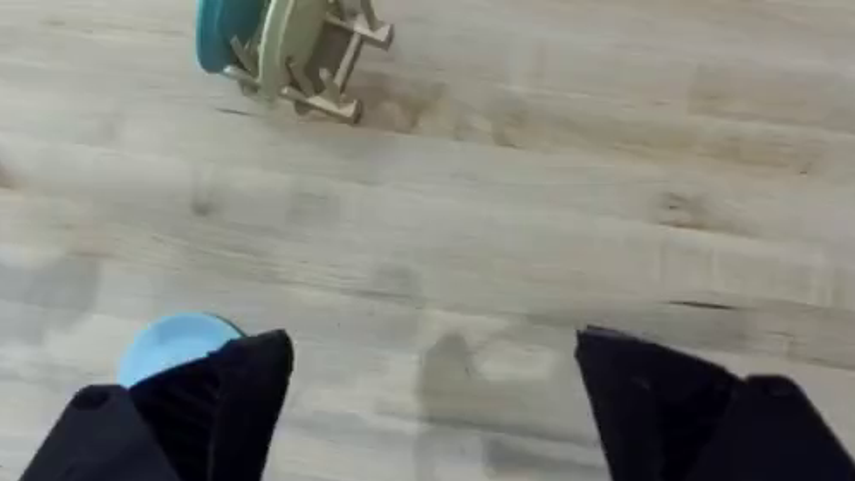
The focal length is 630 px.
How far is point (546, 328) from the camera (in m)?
0.494
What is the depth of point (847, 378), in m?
0.479
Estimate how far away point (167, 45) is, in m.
0.527
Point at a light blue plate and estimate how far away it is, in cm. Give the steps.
Pixel: (187, 335)
Opposite edges: (121, 363), (226, 319)
Size in the image = sqrt((226 - 121)**2 + (363 - 319)**2) = 114 px
True size ~ 9.2 cm
Distance from the camera = focal length * true size / size in the image = 630 * 9.2 / 114 = 50.8 cm
